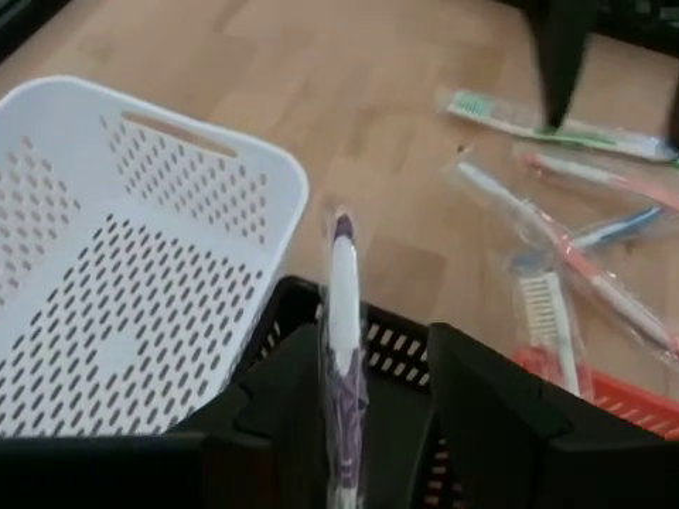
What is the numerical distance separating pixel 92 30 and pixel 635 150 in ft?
1.388

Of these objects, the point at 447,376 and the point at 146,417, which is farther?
the point at 146,417

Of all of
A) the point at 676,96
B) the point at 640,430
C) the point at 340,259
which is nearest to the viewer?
the point at 640,430

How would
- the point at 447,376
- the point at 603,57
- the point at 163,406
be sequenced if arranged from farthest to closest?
the point at 603,57 > the point at 163,406 > the point at 447,376

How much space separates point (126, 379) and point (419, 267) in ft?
0.574

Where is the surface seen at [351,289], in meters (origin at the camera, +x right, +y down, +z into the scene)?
(0.005, 0.015, 0.195)

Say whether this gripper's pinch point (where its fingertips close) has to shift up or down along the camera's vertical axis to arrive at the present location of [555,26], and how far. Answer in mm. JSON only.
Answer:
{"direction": "up", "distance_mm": 88}

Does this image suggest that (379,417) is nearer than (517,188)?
Yes

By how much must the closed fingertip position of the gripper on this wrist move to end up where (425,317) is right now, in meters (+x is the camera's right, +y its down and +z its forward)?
(0.042, 0.016, 0.158)

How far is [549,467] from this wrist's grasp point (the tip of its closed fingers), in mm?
55

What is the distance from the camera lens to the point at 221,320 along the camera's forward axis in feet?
0.815

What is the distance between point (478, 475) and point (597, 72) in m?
0.413

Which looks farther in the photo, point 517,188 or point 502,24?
point 502,24

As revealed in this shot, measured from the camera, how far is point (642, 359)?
10.61 inches

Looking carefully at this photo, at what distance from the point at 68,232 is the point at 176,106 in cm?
11.9

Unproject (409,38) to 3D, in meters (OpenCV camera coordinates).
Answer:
(0.058, -0.180, 0.383)

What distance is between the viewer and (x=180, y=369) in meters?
0.234

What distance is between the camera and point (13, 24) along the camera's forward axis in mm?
323

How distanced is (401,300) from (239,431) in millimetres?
218

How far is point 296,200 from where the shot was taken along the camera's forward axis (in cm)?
20.2

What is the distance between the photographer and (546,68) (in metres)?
0.138

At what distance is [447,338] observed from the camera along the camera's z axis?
96 millimetres

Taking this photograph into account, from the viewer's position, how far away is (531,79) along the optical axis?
0.375 meters

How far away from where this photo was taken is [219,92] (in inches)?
13.11

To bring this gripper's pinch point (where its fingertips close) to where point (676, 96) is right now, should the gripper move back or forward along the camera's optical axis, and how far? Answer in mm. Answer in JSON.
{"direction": "forward", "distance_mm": 22}

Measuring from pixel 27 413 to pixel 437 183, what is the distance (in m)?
0.271

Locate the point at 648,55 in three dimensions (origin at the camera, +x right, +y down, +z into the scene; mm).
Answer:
(272, -175, 408)
